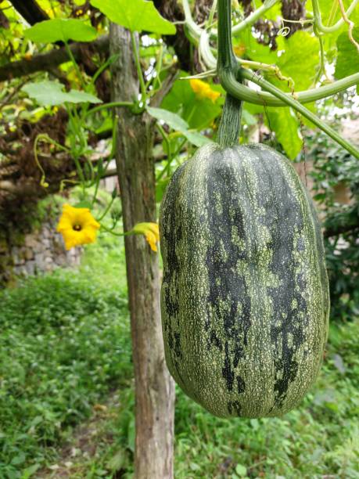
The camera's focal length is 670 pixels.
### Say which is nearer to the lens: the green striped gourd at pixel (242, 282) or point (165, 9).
The green striped gourd at pixel (242, 282)

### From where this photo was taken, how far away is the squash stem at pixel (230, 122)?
81.8 cm

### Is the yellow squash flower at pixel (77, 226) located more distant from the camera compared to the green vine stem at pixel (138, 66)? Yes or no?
Yes

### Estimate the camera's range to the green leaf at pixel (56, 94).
116.1 cm

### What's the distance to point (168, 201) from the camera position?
86.6 cm

